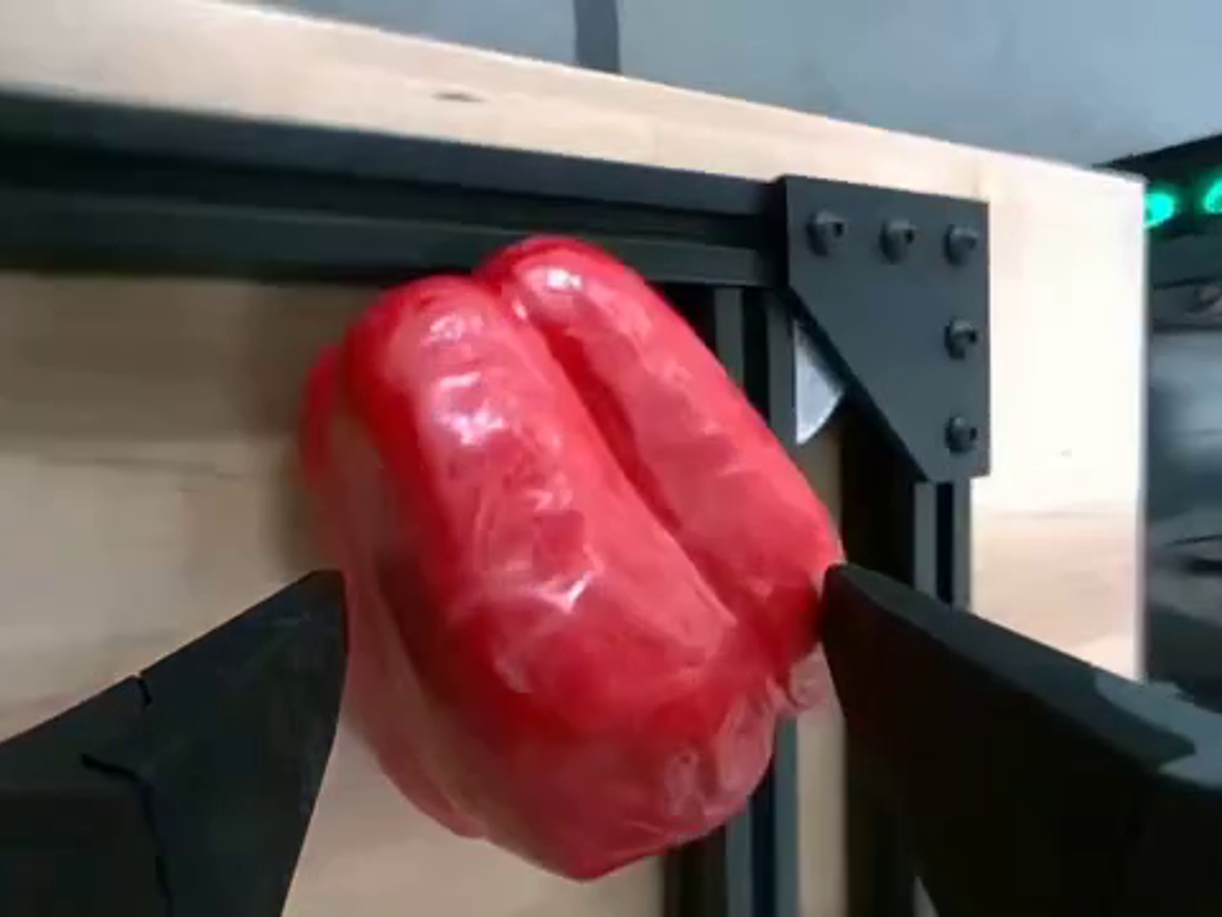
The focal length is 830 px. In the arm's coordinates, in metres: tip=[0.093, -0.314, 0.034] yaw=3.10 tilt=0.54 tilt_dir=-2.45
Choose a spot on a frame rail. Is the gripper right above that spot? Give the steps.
Frame rail: pixel (250, 217)
Where the gripper would land: (597, 597)
Gap right in the picture ≈ -0.040 m
Gap up in the picture ≈ 0.054 m
Picture right, in the arm's axes = (cos(yaw), sin(yaw)) = (cos(3.10), sin(3.10)) = (-0.999, 0.042)
Picture up, in the arm's axes = (-sin(yaw), cos(yaw)) = (-0.042, -0.999)
Move = gap right × picture right + gap up × picture up = -0.040 × (-0.999, 0.042) + 0.054 × (-0.042, -0.999) = (0.038, -0.056) m
Target = tip + move = (0.093, -0.314) + (0.038, -0.056) = (0.131, -0.370) m
Distance to move = √(0.038² + (-0.056)²) = 0.068 m
Lined up (within 0.02 m)? 0.068 ≥ 0.02, so no
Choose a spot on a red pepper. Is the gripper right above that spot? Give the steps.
Red pepper: pixel (563, 551)
Where the gripper would land: (597, 597)
Gap right in the picture ≈ -0.010 m
Gap up in the picture ≈ 0.008 m
Picture right, in the arm's axes = (cos(yaw), sin(yaw)) = (cos(3.10), sin(3.10)) = (-0.999, 0.042)
Picture up, in the arm's axes = (-sin(yaw), cos(yaw)) = (-0.042, -0.999)
Move = gap right × picture right + gap up × picture up = -0.010 × (-0.999, 0.042) + 0.008 × (-0.042, -0.999) = (0.010, -0.008) m
Target = tip + move = (0.093, -0.314) + (0.010, -0.008) = (0.103, -0.322) m
Distance to move = √(0.010² + (-0.008)²) = 0.013 m
Lined up (within 0.02 m)? 0.013 < 0.02, so yes
